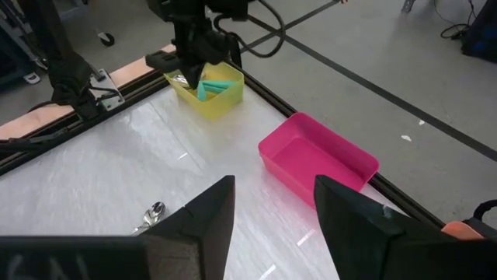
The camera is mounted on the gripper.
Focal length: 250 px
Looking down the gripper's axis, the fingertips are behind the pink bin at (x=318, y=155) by 37.7 cm.
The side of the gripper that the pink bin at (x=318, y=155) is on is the right.
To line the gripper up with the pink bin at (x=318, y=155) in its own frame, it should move 12.9 cm to the right and 15.3 cm down.
